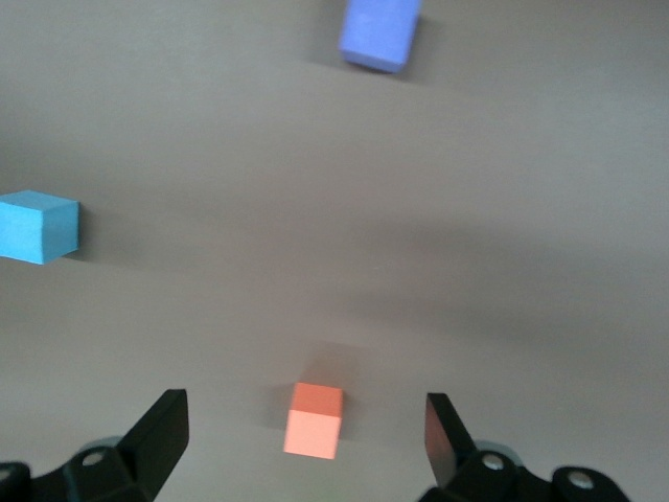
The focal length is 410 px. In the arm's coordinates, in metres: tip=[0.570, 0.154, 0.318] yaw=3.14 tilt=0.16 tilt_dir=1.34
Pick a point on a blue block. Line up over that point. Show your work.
Blue block: pixel (38, 222)
Spot straight below the gripper: (334, 230)
Gap right in the picture ≈ -0.307 m
Gap up in the picture ≈ 0.025 m
Picture right, in the arm's axes = (cos(yaw), sin(yaw)) = (cos(3.14), sin(3.14)) = (-1.000, 0.002)
Picture up, in the arm's axes = (-sin(yaw), cos(yaw)) = (-0.002, -1.000)
Move = gap right × picture right + gap up × picture up = -0.307 × (-1.000, 0.002) + 0.025 × (-0.002, -1.000) = (0.307, -0.026) m
Target = tip + move = (0.570, 0.154) + (0.307, -0.026) = (0.877, 0.128) m
Length of the move = √(0.307² + (-0.026)²) = 0.308 m
Lined up to begin with (within 0.02 m)? 0.308 ≥ 0.02, so no
